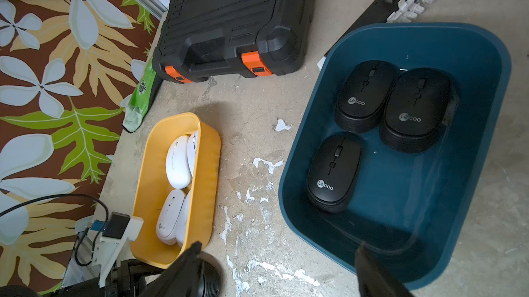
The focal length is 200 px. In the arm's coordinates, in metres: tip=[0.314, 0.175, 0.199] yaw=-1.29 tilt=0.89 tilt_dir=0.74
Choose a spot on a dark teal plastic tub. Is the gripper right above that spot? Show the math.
Dark teal plastic tub: pixel (406, 212)
Going straight down, the gripper lands at: (343, 232)
Offset right in the image ≈ 0.071 m
Offset up in the image ≈ 0.023 m
Image right, in the arm's axes = (cos(yaw), sin(yaw)) = (cos(-1.29), sin(-1.29)) = (0.277, -0.961)
Image up, in the arm's axes = (-sin(yaw), cos(yaw)) = (0.961, 0.277)
Move = offset right * image right + offset up * image up = 0.071 * (0.277, -0.961) + 0.023 * (0.961, 0.277) = (0.042, -0.062) m
New position = tip + move = (0.314, 0.175) + (0.042, -0.062) = (0.356, 0.113) m
Distance to move = sqrt(0.042^2 + (-0.062)^2) = 0.075 m
Lined up (within 0.02 m)? 0.075 >= 0.02, so no
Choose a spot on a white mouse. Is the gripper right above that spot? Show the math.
White mouse: pixel (179, 176)
Going straight down, the gripper lands at: (343, 232)
Offset right in the image ≈ -0.300 m
Offset up in the image ≈ 0.086 m
Image right, in the arm's axes = (cos(yaw), sin(yaw)) = (cos(-1.29), sin(-1.29)) = (0.277, -0.961)
Image up, in the arm's axes = (-sin(yaw), cos(yaw)) = (0.961, 0.277)
Move = offset right * image right + offset up * image up = -0.300 * (0.277, -0.961) + 0.086 * (0.961, 0.277) = (0.000, 0.312) m
New position = tip + move = (0.314, 0.175) + (0.000, 0.312) = (0.314, 0.487) m
Distance to move = sqrt(0.000^2 + 0.312^2) = 0.312 m
Lined up (within 0.02 m)? 0.312 >= 0.02, so no
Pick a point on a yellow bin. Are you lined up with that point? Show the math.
Yellow bin: pixel (156, 253)
Going straight down, the gripper lands at: (343, 232)
Offset right in the image ≈ -0.324 m
Offset up in the image ≈ -0.045 m
Image right, in the arm's axes = (cos(yaw), sin(yaw)) = (cos(-1.29), sin(-1.29)) = (0.277, -0.961)
Image up, in the arm's axes = (-sin(yaw), cos(yaw)) = (0.961, 0.277)
Move = offset right * image right + offset up * image up = -0.324 * (0.277, -0.961) + (-0.045) * (0.961, 0.277) = (-0.133, 0.299) m
New position = tip + move = (0.314, 0.175) + (-0.133, 0.299) = (0.181, 0.474) m
Distance to move = sqrt((-0.133)^2 + 0.299^2) = 0.327 m
Lined up (within 0.02 m)? 0.327 >= 0.02, so no
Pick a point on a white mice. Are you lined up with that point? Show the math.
White mice: pixel (169, 216)
Going straight down, the gripper lands at: (343, 232)
Offset right in the image ≈ -0.314 m
Offset up in the image ≈ 0.016 m
Image right, in the arm's axes = (cos(yaw), sin(yaw)) = (cos(-1.29), sin(-1.29)) = (0.277, -0.961)
Image up, in the arm's axes = (-sin(yaw), cos(yaw)) = (0.961, 0.277)
Move = offset right * image right + offset up * image up = -0.314 * (0.277, -0.961) + 0.016 * (0.961, 0.277) = (-0.072, 0.306) m
New position = tip + move = (0.314, 0.175) + (-0.072, 0.306) = (0.242, 0.481) m
Distance to move = sqrt((-0.072)^2 + 0.306^2) = 0.314 m
Lined up (within 0.02 m)? 0.314 >= 0.02, so no
